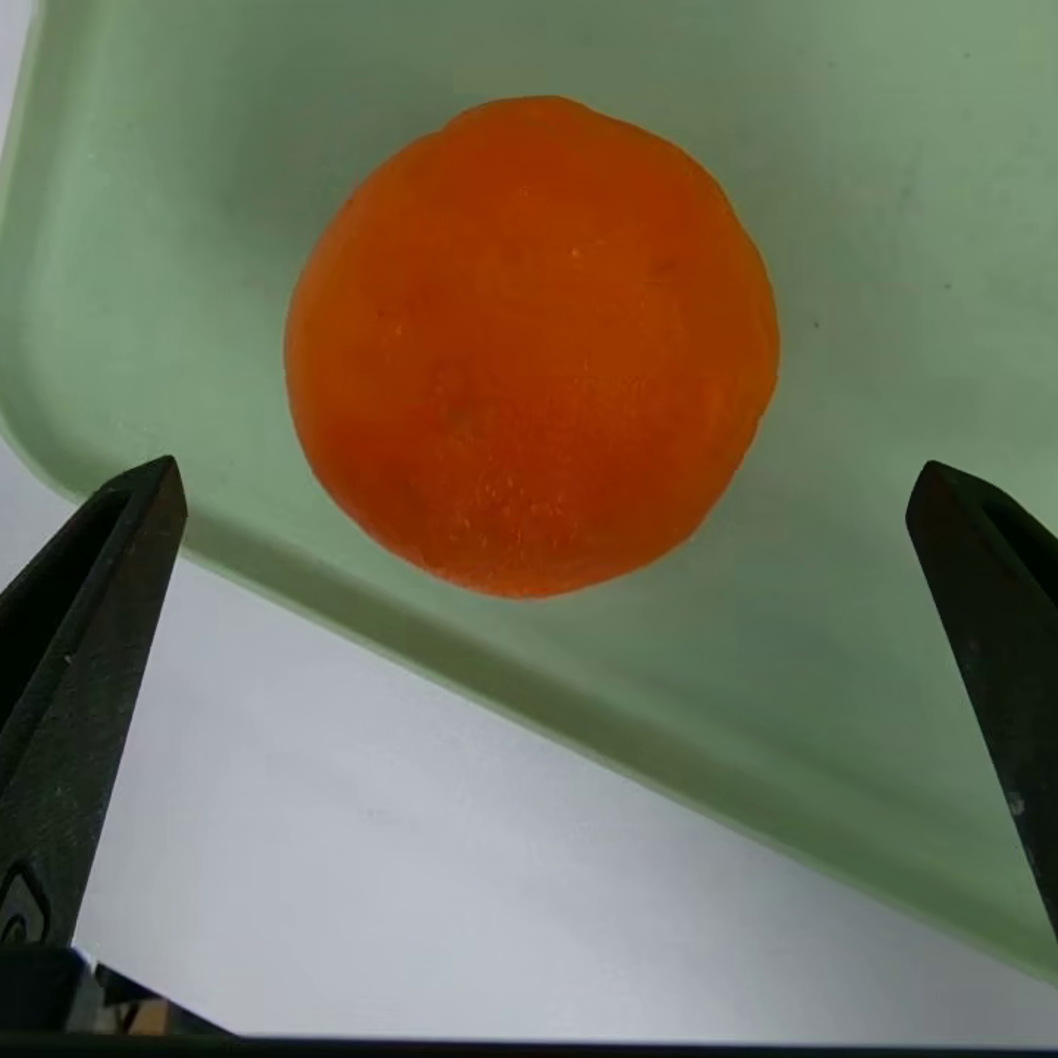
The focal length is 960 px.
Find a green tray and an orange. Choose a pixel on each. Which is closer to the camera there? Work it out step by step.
Green tray: pixel (1057, 188), depth ≈ 16.1 cm
Orange: pixel (534, 328), depth ≈ 11.7 cm
Depths: 11.7 < 16.1
Closer to the camera: orange
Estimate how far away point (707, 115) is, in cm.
17.0
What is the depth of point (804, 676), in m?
0.197
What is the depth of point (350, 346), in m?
0.125
